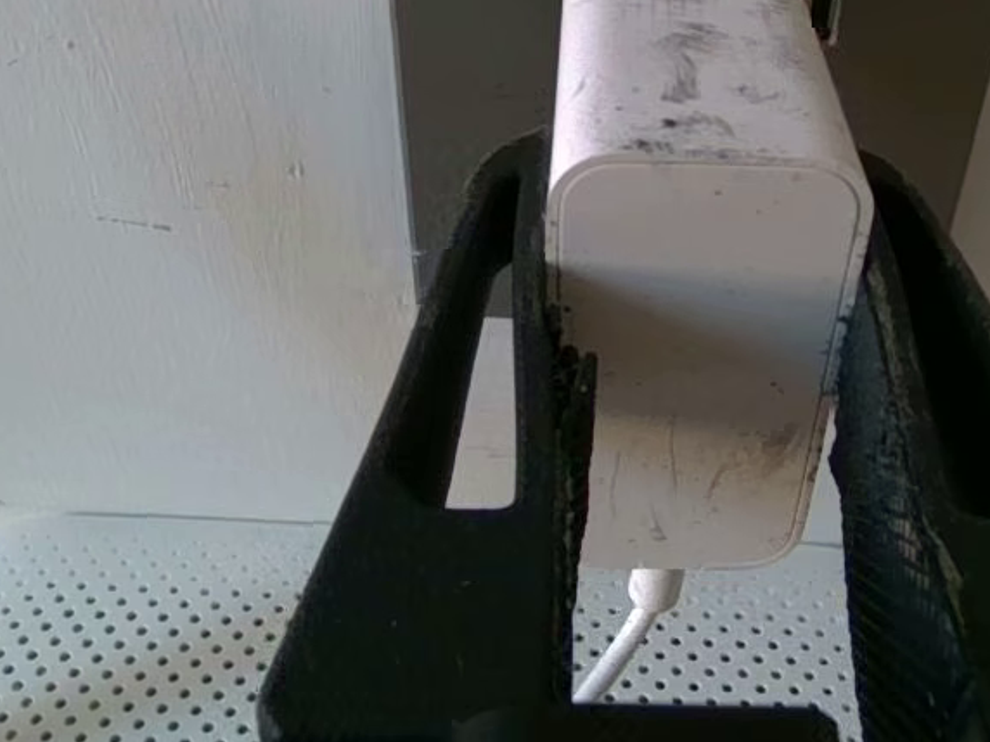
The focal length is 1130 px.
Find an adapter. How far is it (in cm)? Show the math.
Location: (703, 277)
Endpoints: (551, 282), (859, 282)
Apparent size = 859 - 551 = 308 px
Physical size ≈ 3.0 cm
Depth = focal length × physical size / apparent size = 1130 × 3.0 / 308 = 11.0 cm
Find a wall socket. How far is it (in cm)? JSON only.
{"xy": [919, 19], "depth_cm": 16.7}
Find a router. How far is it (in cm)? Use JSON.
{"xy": [71, 658], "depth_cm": 22.1}
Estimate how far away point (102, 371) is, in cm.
22.5
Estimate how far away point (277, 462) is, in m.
0.236
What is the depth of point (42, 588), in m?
0.234
